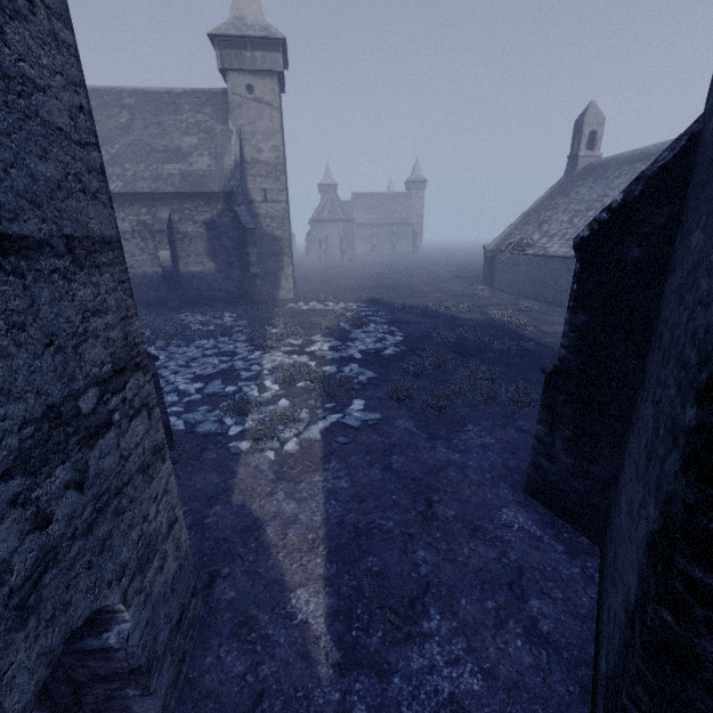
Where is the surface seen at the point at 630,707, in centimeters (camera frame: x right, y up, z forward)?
(165, -212, 219)

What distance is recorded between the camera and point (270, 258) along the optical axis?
25.8 meters

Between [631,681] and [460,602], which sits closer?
[631,681]

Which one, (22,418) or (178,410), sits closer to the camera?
(22,418)

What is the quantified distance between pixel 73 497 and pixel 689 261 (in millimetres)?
4636

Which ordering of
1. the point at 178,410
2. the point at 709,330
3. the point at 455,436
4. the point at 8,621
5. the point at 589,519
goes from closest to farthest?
the point at 8,621, the point at 709,330, the point at 589,519, the point at 455,436, the point at 178,410

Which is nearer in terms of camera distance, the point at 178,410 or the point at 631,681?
the point at 631,681

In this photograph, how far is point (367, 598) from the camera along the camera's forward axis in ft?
14.4

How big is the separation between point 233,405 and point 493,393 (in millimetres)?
6535

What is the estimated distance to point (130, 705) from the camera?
3005 mm

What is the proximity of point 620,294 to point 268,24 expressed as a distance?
27.0 meters

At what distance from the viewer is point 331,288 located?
1251 inches

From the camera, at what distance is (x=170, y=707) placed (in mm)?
3306

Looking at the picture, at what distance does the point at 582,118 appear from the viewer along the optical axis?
88.7 ft

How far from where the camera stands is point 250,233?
2181 cm

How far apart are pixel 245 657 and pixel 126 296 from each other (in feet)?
12.5

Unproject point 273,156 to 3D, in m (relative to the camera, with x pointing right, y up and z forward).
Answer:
(-5.42, 12.97, 23.81)

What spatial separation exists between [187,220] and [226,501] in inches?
827

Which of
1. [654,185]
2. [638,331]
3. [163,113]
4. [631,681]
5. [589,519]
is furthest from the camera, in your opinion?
[163,113]

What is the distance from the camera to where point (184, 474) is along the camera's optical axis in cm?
683

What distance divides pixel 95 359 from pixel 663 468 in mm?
3869

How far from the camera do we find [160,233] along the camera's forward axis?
21303mm

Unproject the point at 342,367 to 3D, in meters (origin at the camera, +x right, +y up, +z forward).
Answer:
(-0.45, -0.38, 11.99)
